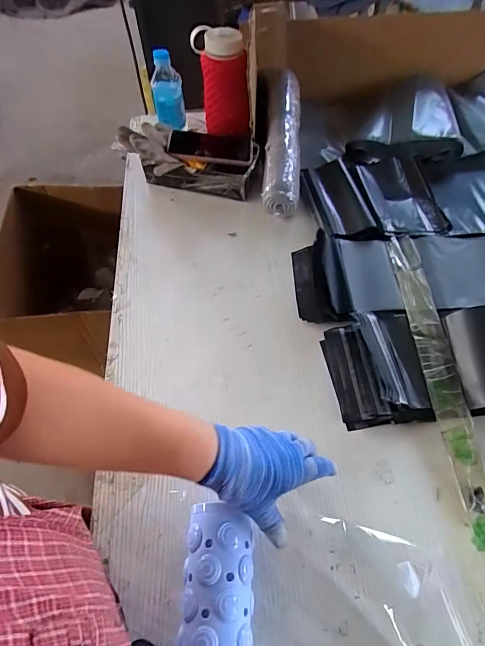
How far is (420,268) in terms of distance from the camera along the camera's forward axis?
24.48 inches

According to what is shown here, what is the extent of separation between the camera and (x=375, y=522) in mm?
442

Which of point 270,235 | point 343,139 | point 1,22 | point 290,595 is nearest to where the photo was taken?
point 290,595

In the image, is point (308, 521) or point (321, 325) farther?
point (321, 325)

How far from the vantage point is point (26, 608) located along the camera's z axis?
0.192 metres

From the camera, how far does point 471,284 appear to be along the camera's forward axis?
1.956 ft

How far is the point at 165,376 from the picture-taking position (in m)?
0.560

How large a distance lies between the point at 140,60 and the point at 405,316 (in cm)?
154.4

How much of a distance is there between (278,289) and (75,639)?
0.518 meters

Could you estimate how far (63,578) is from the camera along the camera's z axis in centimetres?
22.2

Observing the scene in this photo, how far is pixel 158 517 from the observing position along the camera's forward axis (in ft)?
1.516

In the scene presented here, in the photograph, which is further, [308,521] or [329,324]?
[329,324]

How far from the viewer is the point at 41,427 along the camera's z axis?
0.315 meters

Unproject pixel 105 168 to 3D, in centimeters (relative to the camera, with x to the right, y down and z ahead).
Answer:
(-69.4, -77.8, 203.3)

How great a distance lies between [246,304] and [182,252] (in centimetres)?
16.6

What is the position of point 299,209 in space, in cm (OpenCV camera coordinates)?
(10.4, -20.4, 71.3)

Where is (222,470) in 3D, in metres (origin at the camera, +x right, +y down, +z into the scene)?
(-0.018, 0.136, 0.349)

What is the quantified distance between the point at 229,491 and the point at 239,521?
79 mm

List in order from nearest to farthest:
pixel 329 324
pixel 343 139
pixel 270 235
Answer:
pixel 329 324 < pixel 270 235 < pixel 343 139

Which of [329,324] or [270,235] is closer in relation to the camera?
[329,324]

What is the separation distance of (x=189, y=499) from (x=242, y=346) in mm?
232

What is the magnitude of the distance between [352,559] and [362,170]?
0.650 meters

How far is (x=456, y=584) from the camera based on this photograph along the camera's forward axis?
1.314 feet
